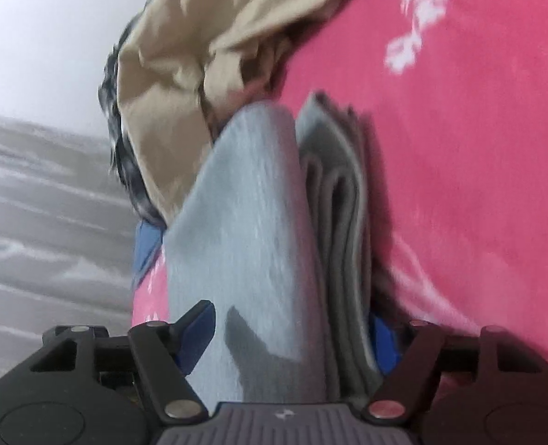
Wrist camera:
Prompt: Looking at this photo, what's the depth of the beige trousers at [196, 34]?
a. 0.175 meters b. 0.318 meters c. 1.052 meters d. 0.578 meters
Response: b

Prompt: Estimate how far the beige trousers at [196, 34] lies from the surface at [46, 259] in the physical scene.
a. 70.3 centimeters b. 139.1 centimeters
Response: b

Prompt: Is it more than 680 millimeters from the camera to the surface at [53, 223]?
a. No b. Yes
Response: b

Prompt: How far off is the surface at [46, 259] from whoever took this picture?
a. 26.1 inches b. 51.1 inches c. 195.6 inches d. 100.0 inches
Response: b

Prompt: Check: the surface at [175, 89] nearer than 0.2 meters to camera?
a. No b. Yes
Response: a

